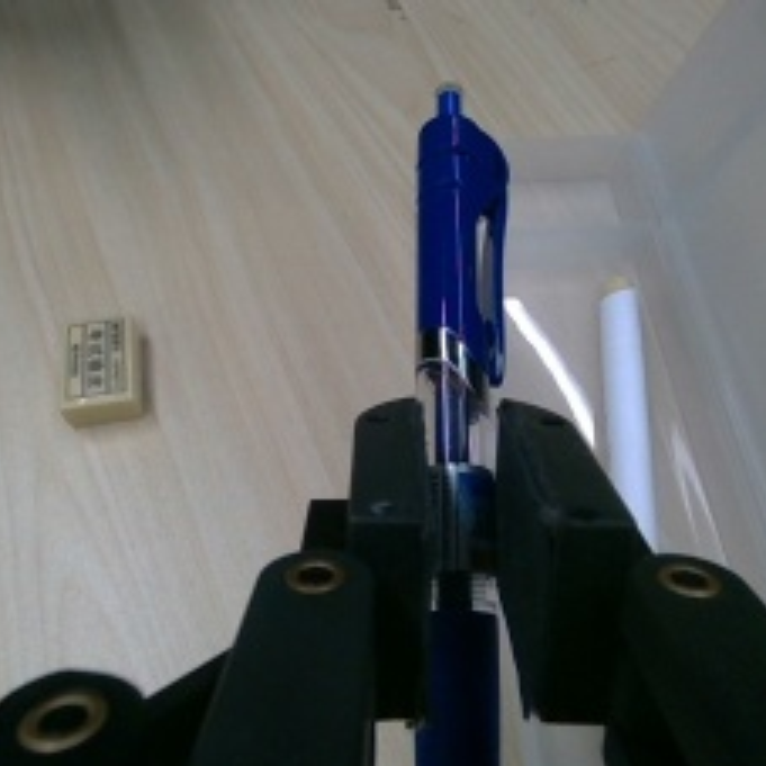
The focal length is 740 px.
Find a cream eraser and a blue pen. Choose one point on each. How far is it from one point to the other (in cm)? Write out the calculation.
Cream eraser: pixel (102, 345), depth ≈ 22.8 cm
Blue pen: pixel (460, 156), depth ≈ 10.7 cm
Difference in the image plane ≈ 10.0 cm
Depth difference = 22.8 - 10.7 = 12.1 cm
Straight-line distance = √(difference in the image plane² + depth difference²) = √(10.0² + 12.1²) = 15.7 cm
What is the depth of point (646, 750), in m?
0.064
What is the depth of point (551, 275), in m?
0.259
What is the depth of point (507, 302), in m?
0.253
